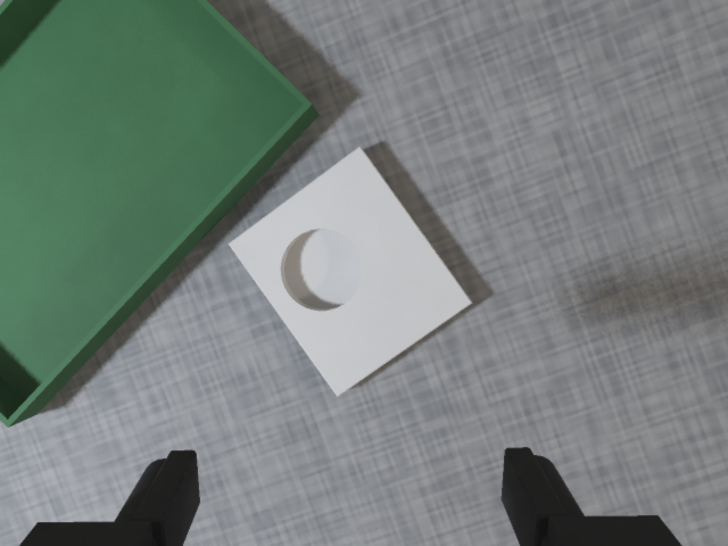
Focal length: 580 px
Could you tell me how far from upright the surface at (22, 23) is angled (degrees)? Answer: About 0°.
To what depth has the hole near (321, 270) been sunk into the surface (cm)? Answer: About 0.8 cm.
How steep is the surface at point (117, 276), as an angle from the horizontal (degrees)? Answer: About 0°.
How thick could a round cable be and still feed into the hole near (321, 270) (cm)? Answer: About 3.4 cm.
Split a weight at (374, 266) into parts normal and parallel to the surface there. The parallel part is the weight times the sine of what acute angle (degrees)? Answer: About 0°.
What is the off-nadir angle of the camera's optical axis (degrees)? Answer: About 5°.
